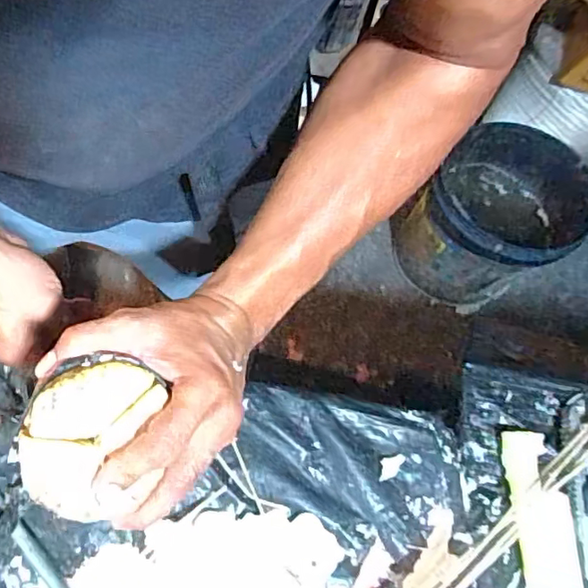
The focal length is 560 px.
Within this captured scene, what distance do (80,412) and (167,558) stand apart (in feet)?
0.682

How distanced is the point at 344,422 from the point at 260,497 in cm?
9.4

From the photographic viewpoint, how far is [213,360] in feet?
1.052

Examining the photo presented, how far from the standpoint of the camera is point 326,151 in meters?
0.367

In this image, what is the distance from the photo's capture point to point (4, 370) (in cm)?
46.0

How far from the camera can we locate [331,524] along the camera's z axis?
48.2cm

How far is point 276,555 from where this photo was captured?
46.3 centimetres

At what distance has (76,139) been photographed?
277 mm

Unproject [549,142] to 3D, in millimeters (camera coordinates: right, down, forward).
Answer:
(497, -314, 1277)

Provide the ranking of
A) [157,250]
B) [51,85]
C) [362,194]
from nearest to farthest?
[51,85] < [362,194] < [157,250]

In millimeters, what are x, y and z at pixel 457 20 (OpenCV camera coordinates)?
(80, -142, 310)

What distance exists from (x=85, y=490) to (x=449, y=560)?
0.314 metres

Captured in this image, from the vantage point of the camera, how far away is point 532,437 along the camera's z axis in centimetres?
53.0

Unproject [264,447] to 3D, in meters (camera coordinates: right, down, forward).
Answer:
(-0.030, 0.129, 0.492)

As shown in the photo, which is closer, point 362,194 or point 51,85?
point 51,85

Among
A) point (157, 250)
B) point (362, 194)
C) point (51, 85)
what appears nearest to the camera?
point (51, 85)

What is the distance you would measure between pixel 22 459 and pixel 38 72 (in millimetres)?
204

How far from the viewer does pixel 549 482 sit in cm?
51.7

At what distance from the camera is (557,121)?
4.625ft

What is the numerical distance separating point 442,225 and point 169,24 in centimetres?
97.5

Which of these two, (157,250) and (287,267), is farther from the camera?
(157,250)

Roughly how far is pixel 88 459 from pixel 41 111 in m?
0.187

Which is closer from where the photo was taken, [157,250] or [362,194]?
[362,194]
